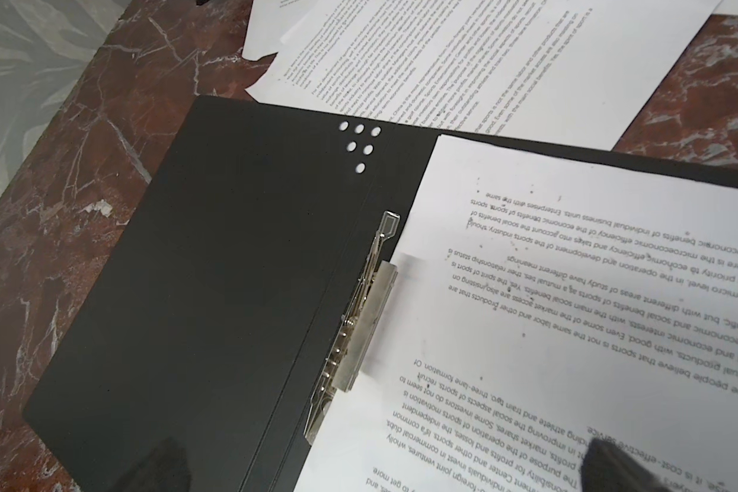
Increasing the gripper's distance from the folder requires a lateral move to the right.
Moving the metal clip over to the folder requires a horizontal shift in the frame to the left.
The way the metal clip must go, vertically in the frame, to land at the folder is down.
